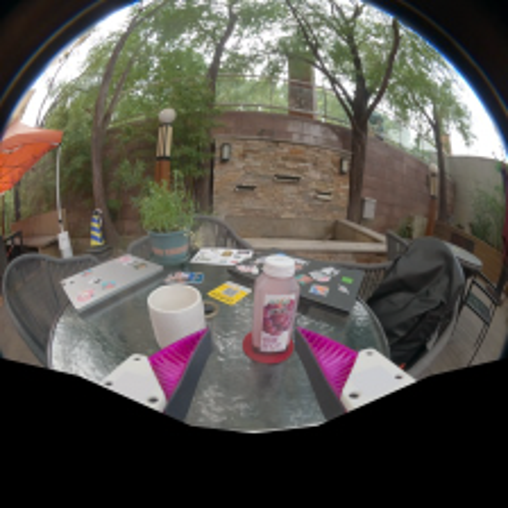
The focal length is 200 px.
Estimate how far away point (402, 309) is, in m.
0.424
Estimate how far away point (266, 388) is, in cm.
23.3
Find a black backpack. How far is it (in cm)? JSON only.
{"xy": [416, 298], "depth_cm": 40.4}
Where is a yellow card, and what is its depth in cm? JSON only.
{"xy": [230, 293], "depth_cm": 48.3}
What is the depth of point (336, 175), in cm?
313.3
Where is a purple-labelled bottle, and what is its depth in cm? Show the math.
Pixel: (273, 325)
Edge pixels: (254, 303), (294, 306)
Apparent span = √((294 - 254)² + (306 - 303)²) = 40 px
True span ≈ 5.7 cm
Depth = focal length × true span / apparent span = 200 × 5.7 / 40 = 28.5 cm
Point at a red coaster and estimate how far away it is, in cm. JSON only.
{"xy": [250, 350], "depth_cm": 30.7}
